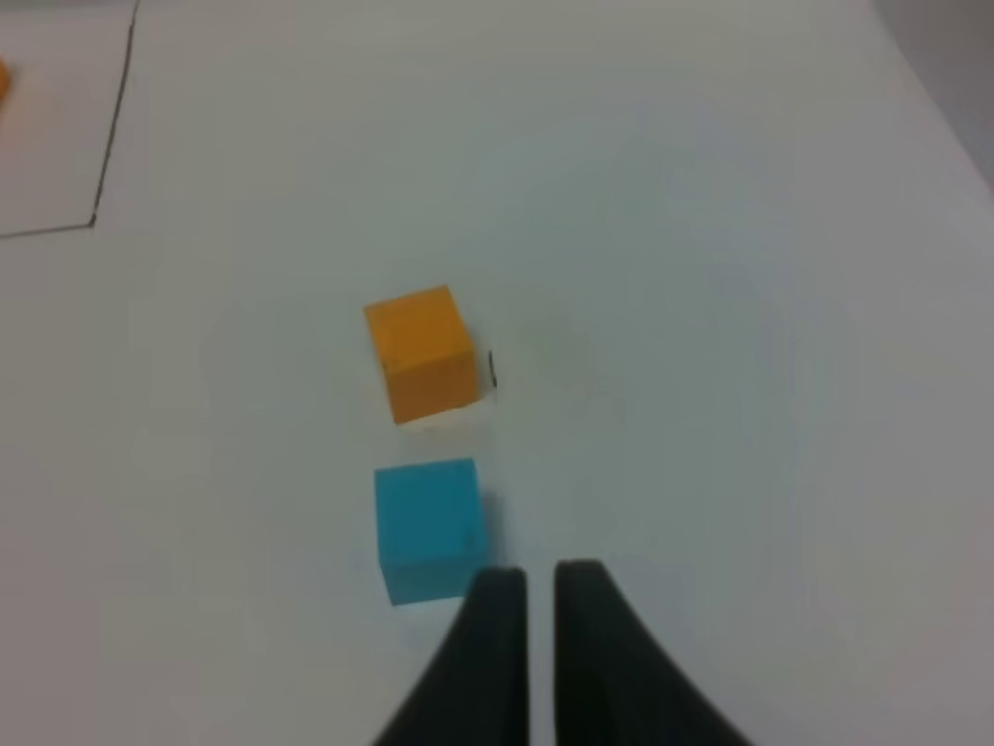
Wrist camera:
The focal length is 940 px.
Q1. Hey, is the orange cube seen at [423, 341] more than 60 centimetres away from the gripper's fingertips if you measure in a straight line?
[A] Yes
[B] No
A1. B

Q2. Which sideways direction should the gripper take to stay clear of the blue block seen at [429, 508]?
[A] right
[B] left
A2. A

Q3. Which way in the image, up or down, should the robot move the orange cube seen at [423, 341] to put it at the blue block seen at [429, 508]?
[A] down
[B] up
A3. A

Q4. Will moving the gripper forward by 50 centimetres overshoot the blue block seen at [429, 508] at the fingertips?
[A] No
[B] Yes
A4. B

